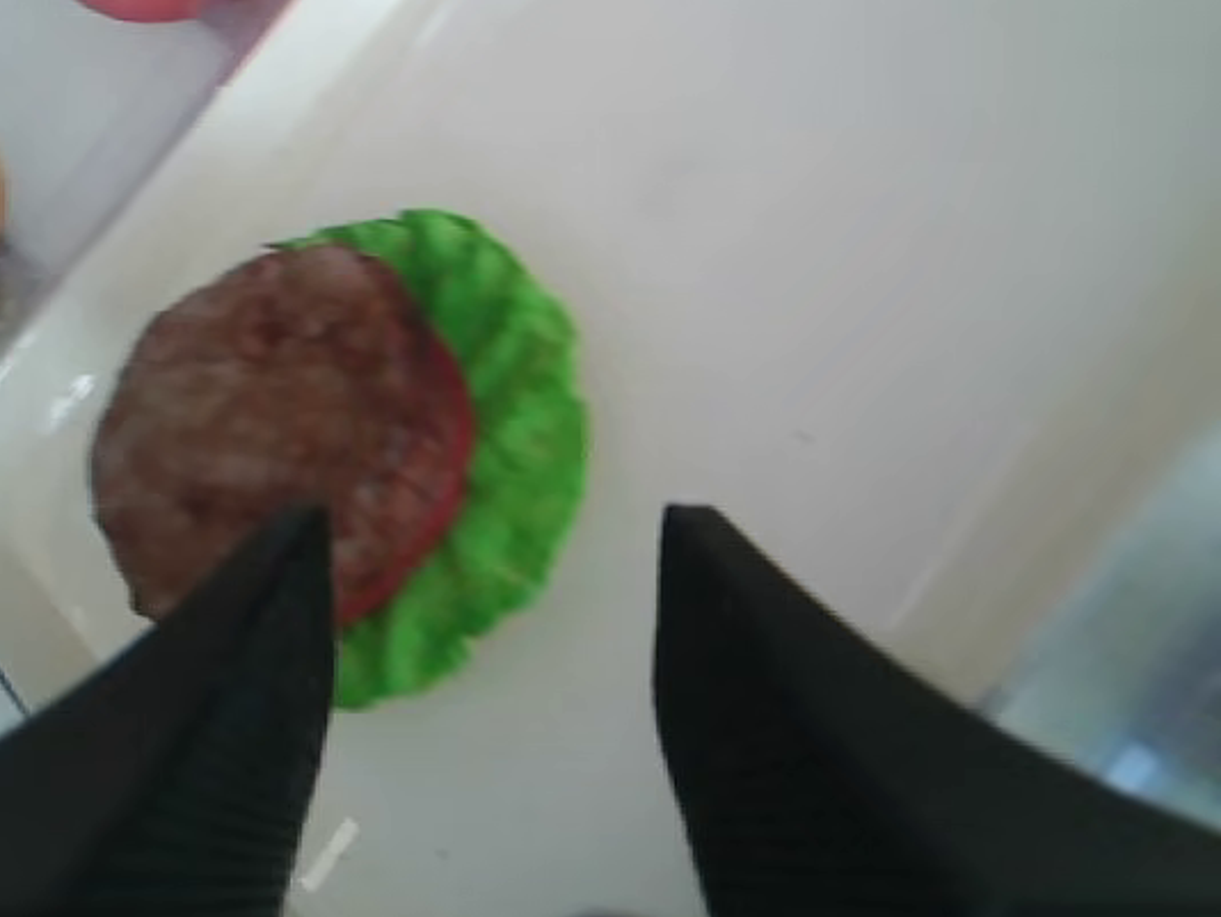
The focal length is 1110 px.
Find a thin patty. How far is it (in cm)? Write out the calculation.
Location: (298, 383)
Edge pixels: (100, 424), (473, 442)
Size in the image = √((473 - 100)² + (442 - 424)²) = 373 px
Physical size ≈ 8.7 cm
Distance from the camera = focal length × physical size / size in the image = 1110 × 8.7 / 373 = 25.9 cm
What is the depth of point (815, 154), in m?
0.261
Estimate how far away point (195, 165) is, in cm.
32.1
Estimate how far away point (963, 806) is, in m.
0.065
